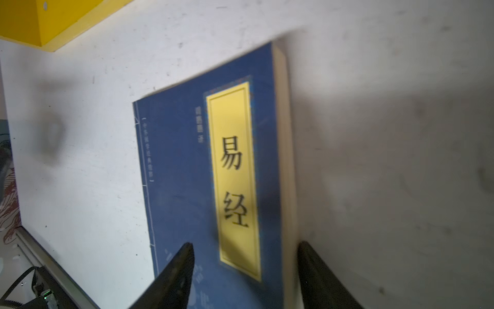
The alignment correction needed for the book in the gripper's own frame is 1.7 cm to the left and 5.4 cm up.
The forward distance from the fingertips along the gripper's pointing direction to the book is 3.4 cm.
